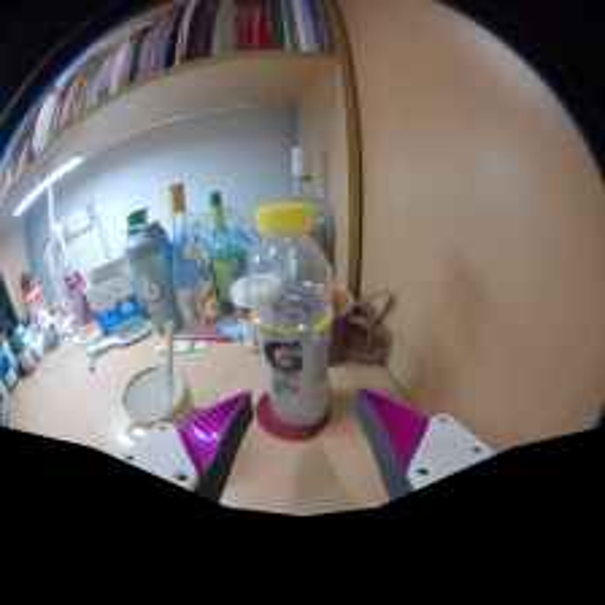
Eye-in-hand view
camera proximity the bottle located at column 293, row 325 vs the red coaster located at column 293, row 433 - The bottle
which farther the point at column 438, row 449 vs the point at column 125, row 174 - The point at column 125, row 174
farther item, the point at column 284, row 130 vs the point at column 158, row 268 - The point at column 284, row 130
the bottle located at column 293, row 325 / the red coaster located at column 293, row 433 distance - 16 cm
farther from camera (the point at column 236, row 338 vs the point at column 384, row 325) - The point at column 236, row 338
